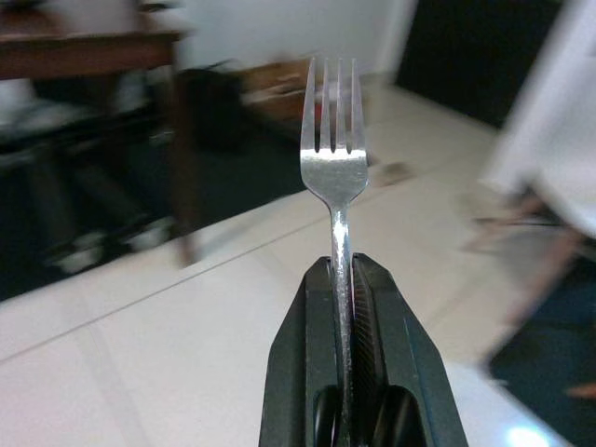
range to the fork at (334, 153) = 12.7 cm.
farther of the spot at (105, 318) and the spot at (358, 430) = The spot at (105, 318).
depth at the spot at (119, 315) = 97.0 cm.
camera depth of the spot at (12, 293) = 97.1 cm.
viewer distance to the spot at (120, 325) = 94.7 cm.
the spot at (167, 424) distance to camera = 78.9 cm.
